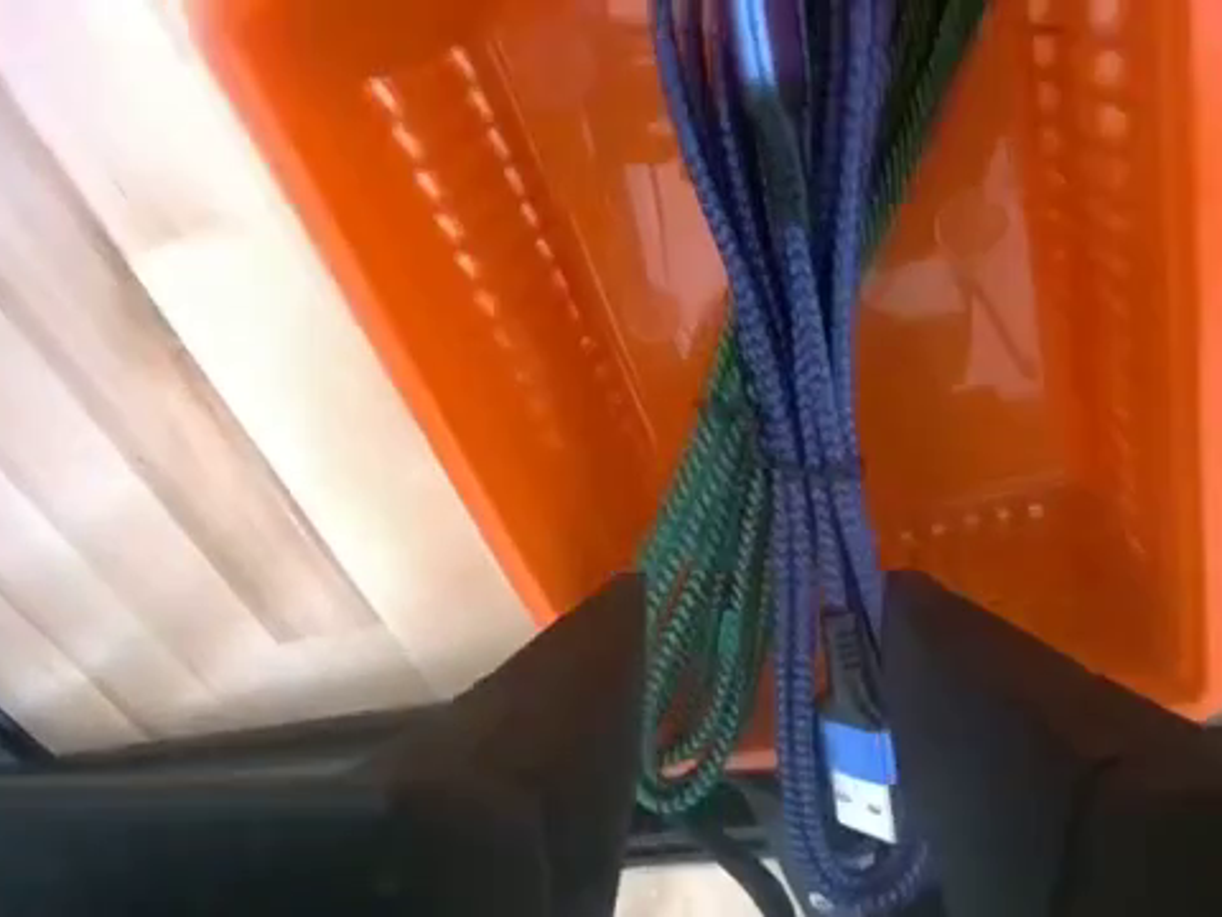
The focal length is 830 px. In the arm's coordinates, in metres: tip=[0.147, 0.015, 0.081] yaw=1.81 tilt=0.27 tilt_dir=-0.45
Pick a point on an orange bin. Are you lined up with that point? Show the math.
Orange bin: pixel (495, 306)
Going straight down, the gripper lands at: (785, 500)
Error right in the image ≈ -0.054 m
Error up in the image ≈ 0.020 m
Image right, in the arm's axes = (cos(yaw), sin(yaw)) = (cos(1.81), sin(1.81)) = (-0.237, 0.972)
Image up, in the arm's axes = (-sin(yaw), cos(yaw)) = (-0.972, -0.237)
Move = error right * image right + error up * image up = -0.054 * (-0.237, 0.972) + 0.020 * (-0.972, -0.237) = (-0.007, -0.057) m
New position = tip + move = (0.147, 0.015) + (-0.007, -0.057) = (0.140, -0.042) m
Distance to move = sqrt((-0.007)^2 + (-0.057)^2) = 0.057 m
Lined up (within 0.02 m)? 0.057 >= 0.02, so no
